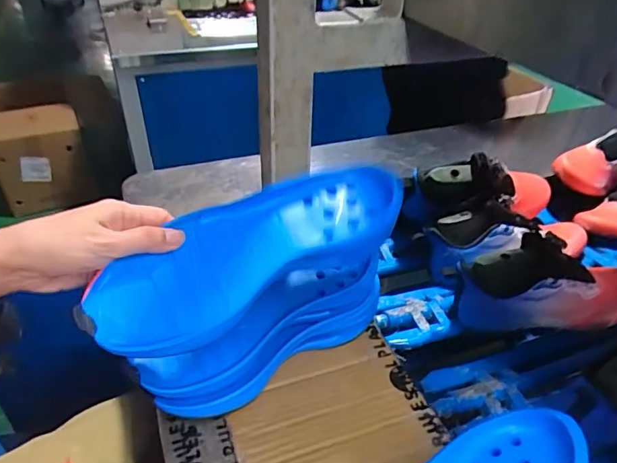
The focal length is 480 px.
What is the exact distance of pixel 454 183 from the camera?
0.666m

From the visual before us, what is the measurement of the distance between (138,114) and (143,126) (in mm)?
42

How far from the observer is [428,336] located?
58.8 cm

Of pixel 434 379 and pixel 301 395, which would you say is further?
pixel 434 379

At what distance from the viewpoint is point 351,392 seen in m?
0.457

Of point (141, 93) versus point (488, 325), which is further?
point (141, 93)

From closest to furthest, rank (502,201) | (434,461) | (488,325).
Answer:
(434,461)
(488,325)
(502,201)

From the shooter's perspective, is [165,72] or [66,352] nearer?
[66,352]

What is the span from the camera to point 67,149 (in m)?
1.960

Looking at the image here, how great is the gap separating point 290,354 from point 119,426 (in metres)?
0.236

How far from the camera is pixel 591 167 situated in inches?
30.85

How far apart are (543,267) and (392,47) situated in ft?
1.033

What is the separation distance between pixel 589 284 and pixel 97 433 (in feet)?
1.977

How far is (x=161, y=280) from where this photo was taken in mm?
361

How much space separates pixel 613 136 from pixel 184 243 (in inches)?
29.12

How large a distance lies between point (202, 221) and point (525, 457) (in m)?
0.298

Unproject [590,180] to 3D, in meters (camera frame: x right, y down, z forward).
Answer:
(0.459, -0.083, 0.785)

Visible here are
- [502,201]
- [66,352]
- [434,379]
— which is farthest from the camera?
[66,352]

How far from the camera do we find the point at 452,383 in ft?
1.705

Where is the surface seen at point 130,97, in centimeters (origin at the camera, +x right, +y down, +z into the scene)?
(-55.1, -41.1, 152.2)

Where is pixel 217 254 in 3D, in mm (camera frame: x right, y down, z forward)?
(-72, 18, 382)

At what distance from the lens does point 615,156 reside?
781 mm

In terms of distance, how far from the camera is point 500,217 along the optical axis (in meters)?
0.652
